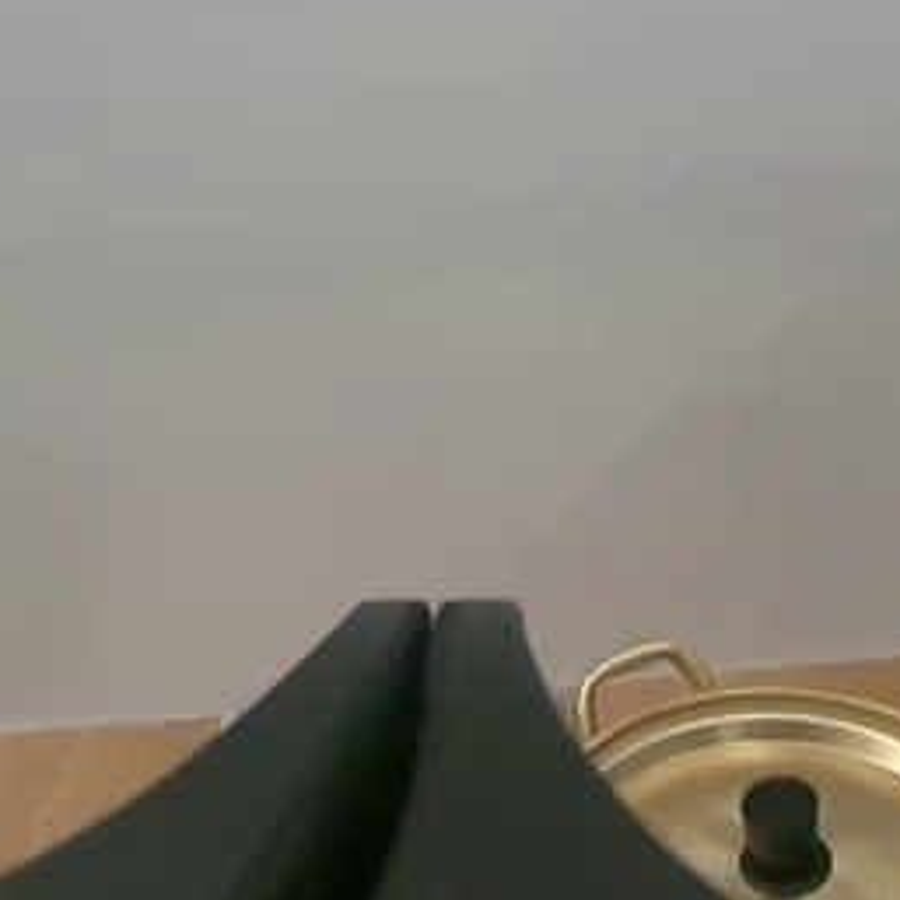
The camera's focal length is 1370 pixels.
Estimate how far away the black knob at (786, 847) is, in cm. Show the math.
Real span ~ 3.3 cm
Endpoints: (786, 779), (786, 894)
Span in pixels = 894 - 779 = 115 px
Distance = focal length * real span / span in pixels = 1370 * 3.3 / 115 = 39.3 cm
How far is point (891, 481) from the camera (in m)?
0.594
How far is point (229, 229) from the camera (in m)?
0.534
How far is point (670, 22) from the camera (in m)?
0.511
